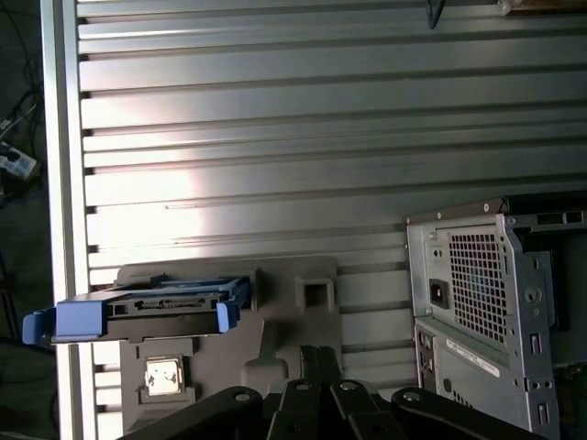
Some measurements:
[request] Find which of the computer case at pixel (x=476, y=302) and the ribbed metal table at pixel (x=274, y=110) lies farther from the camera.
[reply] the ribbed metal table
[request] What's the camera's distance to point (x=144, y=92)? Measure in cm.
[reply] 37.3 centimeters
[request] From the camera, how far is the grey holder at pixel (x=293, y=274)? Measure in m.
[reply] 0.364 meters
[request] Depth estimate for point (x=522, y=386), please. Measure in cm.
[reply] 19.9 centimeters
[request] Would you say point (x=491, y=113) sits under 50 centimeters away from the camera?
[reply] yes
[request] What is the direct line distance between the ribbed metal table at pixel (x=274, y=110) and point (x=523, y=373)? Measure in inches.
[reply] 12.1 inches
